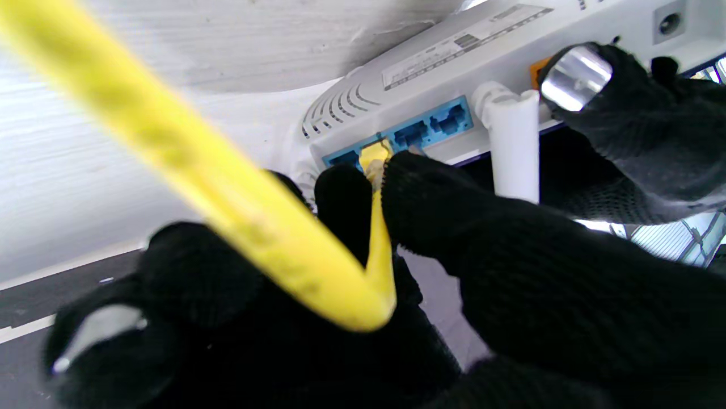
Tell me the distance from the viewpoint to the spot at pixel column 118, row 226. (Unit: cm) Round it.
33 centimeters
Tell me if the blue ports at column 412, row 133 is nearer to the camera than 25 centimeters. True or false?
True
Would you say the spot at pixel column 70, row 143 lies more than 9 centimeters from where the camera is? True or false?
True
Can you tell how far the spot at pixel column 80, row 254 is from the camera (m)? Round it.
0.36 meters
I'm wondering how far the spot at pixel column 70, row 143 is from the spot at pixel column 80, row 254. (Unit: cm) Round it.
29 centimeters
